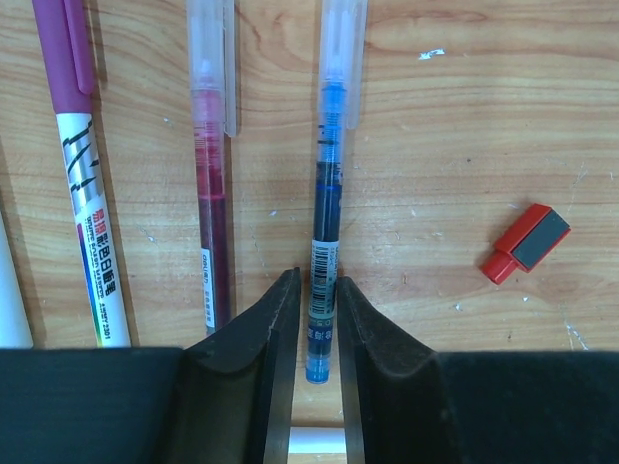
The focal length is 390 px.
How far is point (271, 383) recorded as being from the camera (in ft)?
0.27

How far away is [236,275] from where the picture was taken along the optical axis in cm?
15.0

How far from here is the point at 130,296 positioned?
148 millimetres

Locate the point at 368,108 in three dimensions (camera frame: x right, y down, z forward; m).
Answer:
(0.021, -0.045, 0.140)

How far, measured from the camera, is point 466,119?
143mm

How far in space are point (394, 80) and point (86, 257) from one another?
0.407ft

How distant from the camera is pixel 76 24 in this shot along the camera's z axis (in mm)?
120

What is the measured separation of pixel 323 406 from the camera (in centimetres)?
16.4

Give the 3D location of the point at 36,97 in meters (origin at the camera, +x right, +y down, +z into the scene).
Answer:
(-0.092, -0.045, 0.132)

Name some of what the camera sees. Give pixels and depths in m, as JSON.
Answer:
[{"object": "white barrel", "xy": [315, 440], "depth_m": 0.160}, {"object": "red cap", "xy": [525, 243], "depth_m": 0.142}, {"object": "capped red pen", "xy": [212, 210], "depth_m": 0.135}, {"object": "purple-capped pen", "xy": [82, 190], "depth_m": 0.130}, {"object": "blue pen", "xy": [327, 190], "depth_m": 0.136}]

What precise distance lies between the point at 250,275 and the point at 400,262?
59 mm

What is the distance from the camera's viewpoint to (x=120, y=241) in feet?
0.47

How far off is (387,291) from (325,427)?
6.5 cm

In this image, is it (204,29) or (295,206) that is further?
(295,206)

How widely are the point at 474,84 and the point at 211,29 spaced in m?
0.09

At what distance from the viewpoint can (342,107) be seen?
0.432ft

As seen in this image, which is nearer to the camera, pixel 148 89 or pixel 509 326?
pixel 148 89

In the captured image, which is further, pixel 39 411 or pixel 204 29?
pixel 204 29
